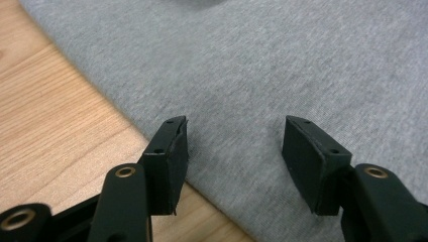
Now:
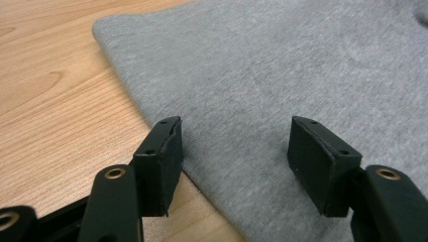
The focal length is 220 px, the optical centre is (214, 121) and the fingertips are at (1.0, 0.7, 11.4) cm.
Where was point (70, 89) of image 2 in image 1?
[11, 67]
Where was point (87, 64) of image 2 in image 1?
[28, 42]
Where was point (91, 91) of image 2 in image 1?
[32, 68]
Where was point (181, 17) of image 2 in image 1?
out of view
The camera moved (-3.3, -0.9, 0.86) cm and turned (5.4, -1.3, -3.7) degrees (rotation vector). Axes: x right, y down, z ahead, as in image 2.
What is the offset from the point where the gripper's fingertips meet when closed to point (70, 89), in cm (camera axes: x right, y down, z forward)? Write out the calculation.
Same point in image 1: (11, 67)
Lens distortion: small
Corrected for the turn = (11, 67) rotated by (-5.4, 1.3, 3.7) degrees = (27, 77)
Shift in x = 27 - 70 = -43 px
Pixels from centre = 27 - 214 = -187 px
Depth = (focal length * move right - pixels from centre * move ahead) / shift = (220 * (-3.3) - (-187) * 0.86) / (-43) = (-726 - (-160.82)) / (-43) = -565.18 / (-43) = 13.1 cm
Right of the camera = (x - centre x) * depth / focal length = (70 - 214) * 13.1 / 220 = -8.6 cm
Down from the camera = (y - centre y) * depth / focal length = (89 - 121) * 13.1 / 220 = -1.9 cm
Offset = (right, down, depth) - fingertips = (-8.6, -1.9, 13.1) - (1.0, 0.7, 11.4) = (-9.6, -2.6, 1.7) cm
Between the fingers? no
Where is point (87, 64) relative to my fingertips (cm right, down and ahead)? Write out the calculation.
Same point in image 1: (28, 42)
Lens distortion: small
Corrected for the turn = (28, 42) rotated by (-5.4, 1.3, 3.7) degrees = (46, 55)
Shift in x = 46 - 87 = -41 px
Pixels from centre = 46 - 214 = -168 px
Depth = (focal length * move right - pixels from centre * move ahead) / shift = (220 * (-3.3) - (-168) * 0.86) / (-41) = (-726 - (-144.48)) / (-41) = -581.52 / (-41) = 14.2 cm
Right of the camera = (x - centre x) * depth / focal length = (87 - 214) * 14.2 / 220 = -8.2 cm
Down from the camera = (y - centre y) * depth / focal length = (64 - 121) * 14.2 / 220 = -3.7 cm
Offset = (right, down, depth) - fingertips = (-8.2, -3.7, 14.2) - (1.0, 0.7, 11.4) = (-9.2, -4.4, 2.8) cm
Between the fingers? no
